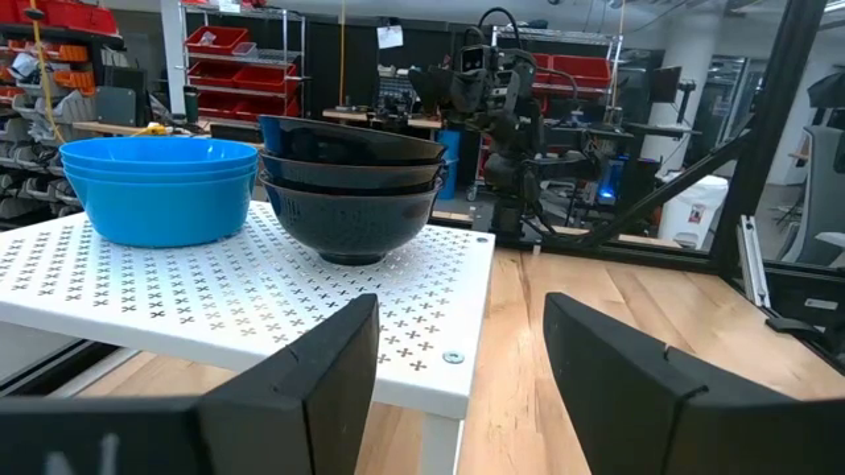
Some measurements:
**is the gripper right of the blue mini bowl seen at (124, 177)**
yes

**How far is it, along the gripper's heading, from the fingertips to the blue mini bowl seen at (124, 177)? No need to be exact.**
0.15m

